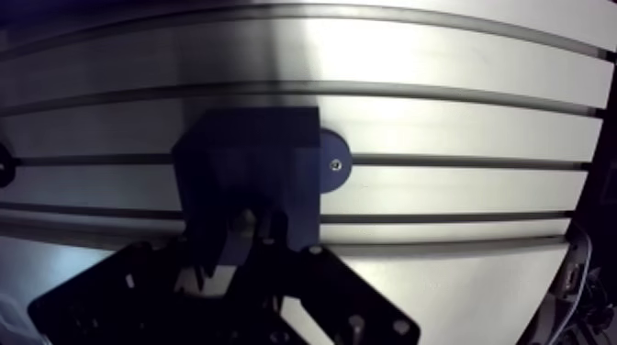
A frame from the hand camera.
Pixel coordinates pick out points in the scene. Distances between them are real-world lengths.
- the spot at pixel [398, 216] ↔ the spot at pixel [220, 107] distance: 6.2 in
- distance from the spot at pixel [389, 169] to the spot at pixel [6, 198]: 14.6 in
- point-to-point distance the spot at pixel [551, 127]–the spot at pixel [601, 116]: 2.5 in
- distance from camera to the spot at pixel [414, 157]: 9.7 in
